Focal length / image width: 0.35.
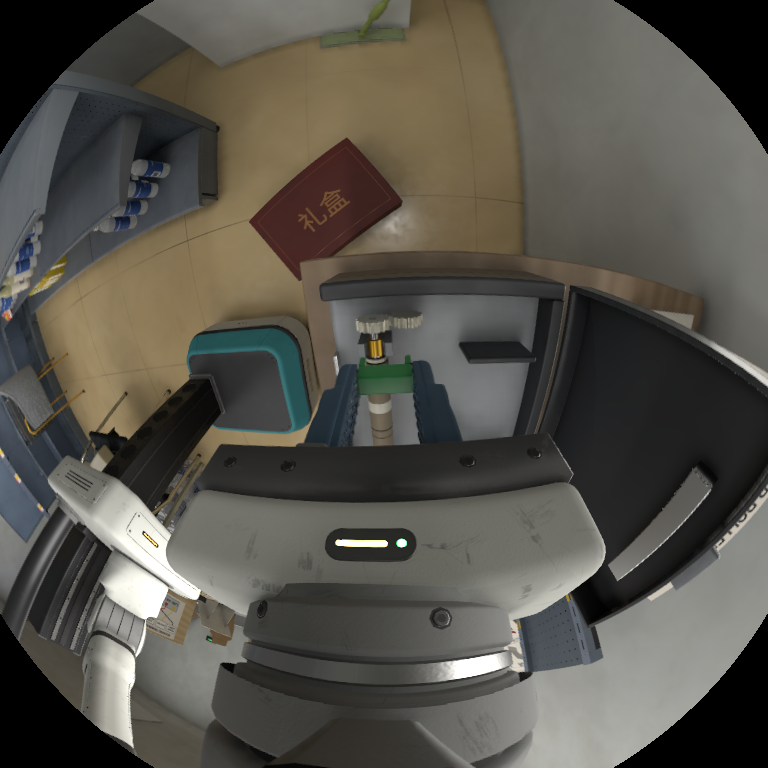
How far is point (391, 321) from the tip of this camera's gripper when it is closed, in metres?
0.045

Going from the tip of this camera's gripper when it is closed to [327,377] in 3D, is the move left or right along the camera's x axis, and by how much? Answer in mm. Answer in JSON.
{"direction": "left", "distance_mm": 61}

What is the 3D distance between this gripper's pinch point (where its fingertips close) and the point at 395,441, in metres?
0.117

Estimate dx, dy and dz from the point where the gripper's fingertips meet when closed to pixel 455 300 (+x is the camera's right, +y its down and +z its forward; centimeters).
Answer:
(5.3, -5.9, 2.9)

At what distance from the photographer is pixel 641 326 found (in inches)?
4.52

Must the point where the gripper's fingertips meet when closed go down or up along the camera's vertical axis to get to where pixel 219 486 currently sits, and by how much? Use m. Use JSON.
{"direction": "down", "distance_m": 0.034}

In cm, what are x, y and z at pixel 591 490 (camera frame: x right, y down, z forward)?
(17.8, 9.1, 17.0)

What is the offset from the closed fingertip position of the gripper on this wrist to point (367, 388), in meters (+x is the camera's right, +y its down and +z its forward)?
(-0.010, 0.007, -0.012)

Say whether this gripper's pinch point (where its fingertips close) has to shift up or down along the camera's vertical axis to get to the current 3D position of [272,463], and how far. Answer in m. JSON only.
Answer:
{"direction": "down", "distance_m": 0.028}

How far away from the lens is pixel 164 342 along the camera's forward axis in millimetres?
1091

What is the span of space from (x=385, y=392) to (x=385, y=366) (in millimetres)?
16

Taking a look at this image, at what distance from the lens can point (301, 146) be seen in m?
0.689

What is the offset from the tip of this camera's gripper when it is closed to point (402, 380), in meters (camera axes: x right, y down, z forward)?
(0.009, 0.003, -0.015)

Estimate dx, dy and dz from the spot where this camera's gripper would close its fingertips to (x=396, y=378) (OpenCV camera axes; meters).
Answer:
(0.006, 0.001, -0.015)

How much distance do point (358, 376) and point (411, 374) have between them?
2.9 centimetres

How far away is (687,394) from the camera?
0.083m

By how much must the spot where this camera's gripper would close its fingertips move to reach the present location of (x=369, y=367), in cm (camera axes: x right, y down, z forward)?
(-1.0, -0.5, -0.5)

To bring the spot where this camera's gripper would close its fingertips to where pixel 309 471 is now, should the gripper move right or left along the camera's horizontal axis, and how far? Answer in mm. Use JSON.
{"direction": "left", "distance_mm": 21}

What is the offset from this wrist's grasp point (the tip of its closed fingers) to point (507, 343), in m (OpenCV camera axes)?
(0.099, -0.028, 0.038)

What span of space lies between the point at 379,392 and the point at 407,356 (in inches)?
1.28
